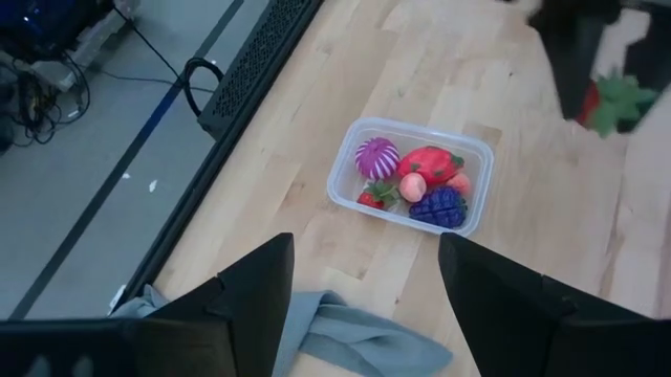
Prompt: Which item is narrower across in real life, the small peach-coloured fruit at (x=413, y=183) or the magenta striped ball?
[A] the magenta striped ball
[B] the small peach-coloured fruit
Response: [B] the small peach-coloured fruit

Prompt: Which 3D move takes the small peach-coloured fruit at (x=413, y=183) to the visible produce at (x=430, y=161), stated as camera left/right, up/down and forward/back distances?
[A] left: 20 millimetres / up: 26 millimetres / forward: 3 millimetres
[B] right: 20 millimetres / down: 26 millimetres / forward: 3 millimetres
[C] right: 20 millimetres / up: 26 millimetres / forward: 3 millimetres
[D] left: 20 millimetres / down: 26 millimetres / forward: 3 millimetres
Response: [C] right: 20 millimetres / up: 26 millimetres / forward: 3 millimetres

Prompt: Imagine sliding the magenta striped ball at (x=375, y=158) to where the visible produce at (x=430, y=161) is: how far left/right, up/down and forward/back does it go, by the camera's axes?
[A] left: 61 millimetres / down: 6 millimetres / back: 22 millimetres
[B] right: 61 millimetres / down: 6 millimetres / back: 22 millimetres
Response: [B] right: 61 millimetres / down: 6 millimetres / back: 22 millimetres

